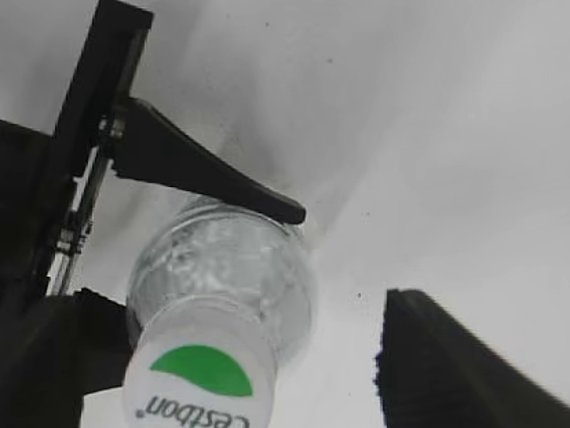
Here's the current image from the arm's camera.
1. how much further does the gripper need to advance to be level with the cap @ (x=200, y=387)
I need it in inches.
0.3 in
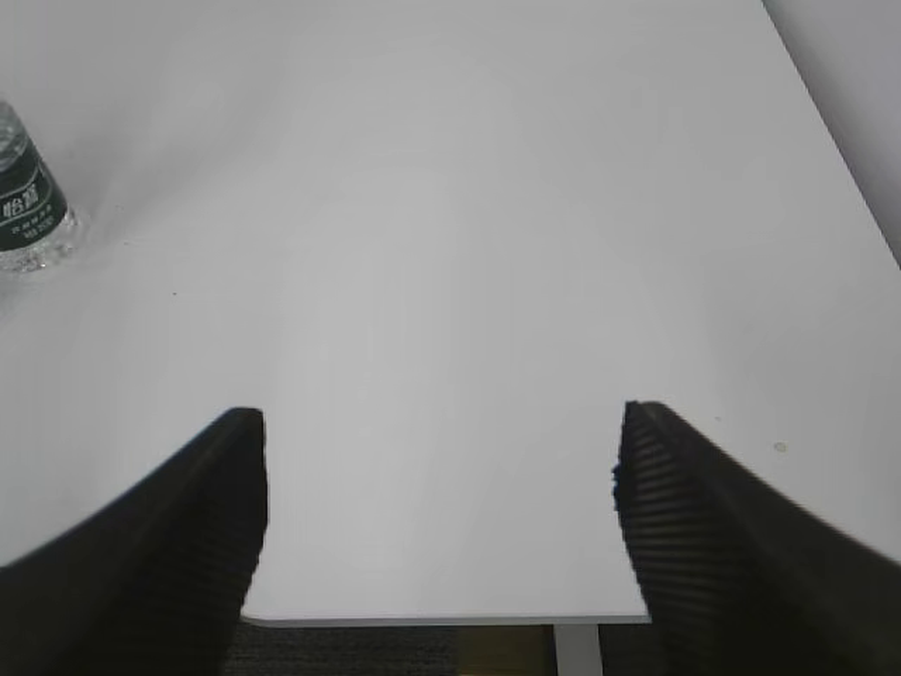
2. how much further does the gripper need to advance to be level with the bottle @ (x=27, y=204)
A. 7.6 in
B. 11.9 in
B
